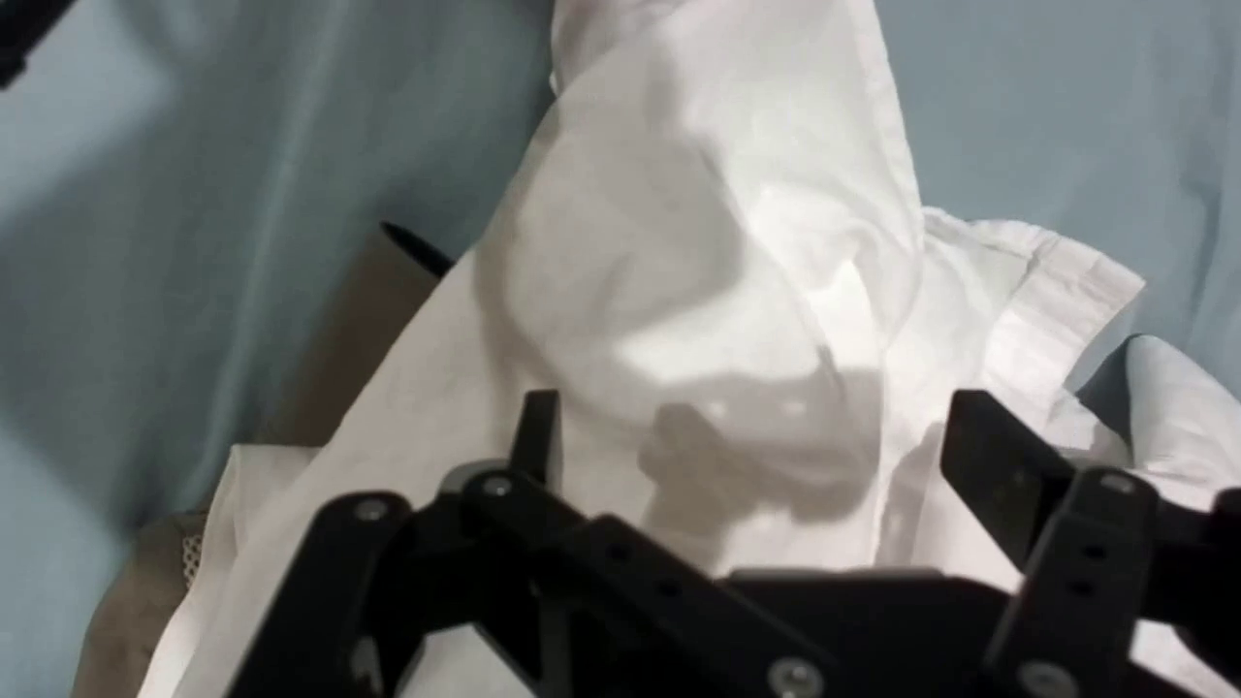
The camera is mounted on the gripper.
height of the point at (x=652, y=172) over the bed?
~3.3 cm
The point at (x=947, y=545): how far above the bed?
~4.7 cm
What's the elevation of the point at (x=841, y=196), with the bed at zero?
~2.1 cm
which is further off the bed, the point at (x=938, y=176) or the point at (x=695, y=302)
the point at (x=695, y=302)
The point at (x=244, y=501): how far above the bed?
~4.3 cm
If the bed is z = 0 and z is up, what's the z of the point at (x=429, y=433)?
~5.2 cm
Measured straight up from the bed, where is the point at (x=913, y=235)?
~1.8 cm
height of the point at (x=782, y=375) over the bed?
~5.1 cm
